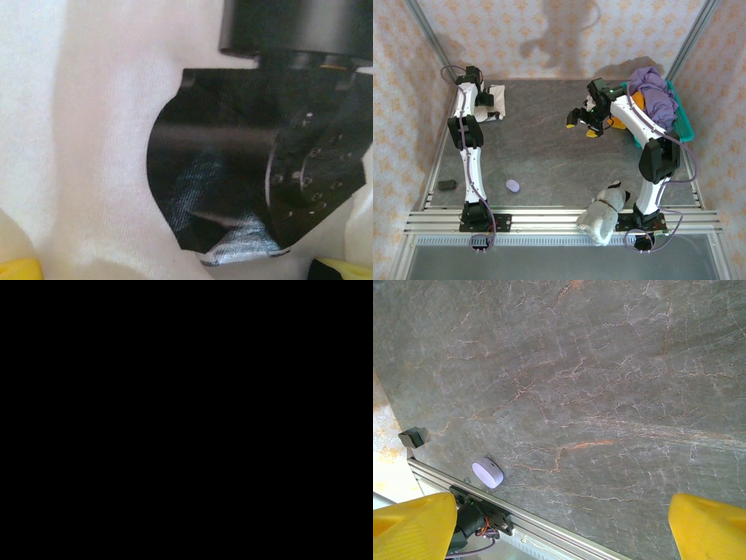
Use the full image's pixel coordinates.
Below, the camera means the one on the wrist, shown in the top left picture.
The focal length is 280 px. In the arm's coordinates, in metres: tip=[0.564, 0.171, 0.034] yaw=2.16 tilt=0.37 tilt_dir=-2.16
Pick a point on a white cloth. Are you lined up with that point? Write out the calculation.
White cloth: at (52, 141)
Going straight down, the gripper lands at: (172, 271)
Error right in the picture ~ -0.036 m
Error up in the picture ~ 0.045 m
Picture right, in the arm's axes = (cos(yaw), sin(yaw)) = (cos(2.16), sin(2.16)) = (-0.556, 0.831)
Picture up, in the arm's axes = (-sin(yaw), cos(yaw)) = (-0.831, -0.556)
Move = error right * picture right + error up * picture up = -0.036 * (-0.556, 0.831) + 0.045 * (-0.831, -0.556) = (-0.017, -0.055) m
Goal = tip + move = (0.564, 0.171) + (-0.017, -0.055) = (0.547, 0.116) m
Length of the move = sqrt((-0.017)**2 + (-0.055)**2) = 0.058 m
Lined up (within 0.02 m)? 0.058 >= 0.02, so no
